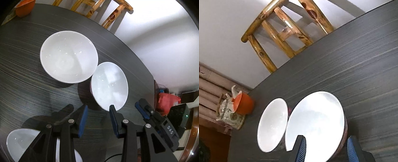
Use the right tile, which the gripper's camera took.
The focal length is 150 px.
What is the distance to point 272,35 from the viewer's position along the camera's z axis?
572mm

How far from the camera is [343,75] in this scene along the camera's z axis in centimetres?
26.1

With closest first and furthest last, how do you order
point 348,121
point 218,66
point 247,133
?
point 348,121
point 247,133
point 218,66

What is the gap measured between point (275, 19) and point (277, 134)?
0.445 meters

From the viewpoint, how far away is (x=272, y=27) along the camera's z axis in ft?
1.858

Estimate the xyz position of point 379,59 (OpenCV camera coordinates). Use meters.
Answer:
(0.132, -0.039, 0.215)

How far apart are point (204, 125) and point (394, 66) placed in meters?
1.188

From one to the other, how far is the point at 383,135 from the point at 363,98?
6.8 cm

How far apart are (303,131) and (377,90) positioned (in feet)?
0.438

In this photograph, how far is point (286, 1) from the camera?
0.482 m

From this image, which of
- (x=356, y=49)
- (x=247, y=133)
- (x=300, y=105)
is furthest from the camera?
(x=247, y=133)

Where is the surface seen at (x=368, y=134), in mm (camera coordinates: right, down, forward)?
(94, 71, 173)

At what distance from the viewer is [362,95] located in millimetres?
211

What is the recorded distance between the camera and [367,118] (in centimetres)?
18.6

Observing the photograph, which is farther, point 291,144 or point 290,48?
point 290,48

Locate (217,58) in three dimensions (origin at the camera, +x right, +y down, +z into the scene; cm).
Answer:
(-53.3, -16.0, 84.6)

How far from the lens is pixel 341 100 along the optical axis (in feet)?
0.780

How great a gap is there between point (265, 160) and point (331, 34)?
0.366 m

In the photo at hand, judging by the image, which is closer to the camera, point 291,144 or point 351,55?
point 291,144

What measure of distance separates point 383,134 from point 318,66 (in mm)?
217

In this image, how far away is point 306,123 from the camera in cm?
22.9

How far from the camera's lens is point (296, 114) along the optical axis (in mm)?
237

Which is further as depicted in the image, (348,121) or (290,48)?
(290,48)
